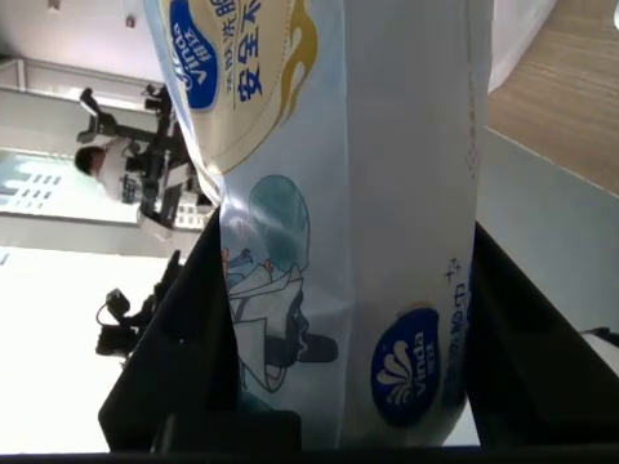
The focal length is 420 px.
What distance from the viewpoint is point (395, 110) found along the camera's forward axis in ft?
0.240

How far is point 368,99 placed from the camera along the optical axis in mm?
73

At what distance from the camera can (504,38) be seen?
1.136 ft

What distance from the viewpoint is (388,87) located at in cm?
7.3

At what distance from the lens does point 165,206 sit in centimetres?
170.2

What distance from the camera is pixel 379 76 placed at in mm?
72

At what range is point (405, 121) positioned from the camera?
73mm
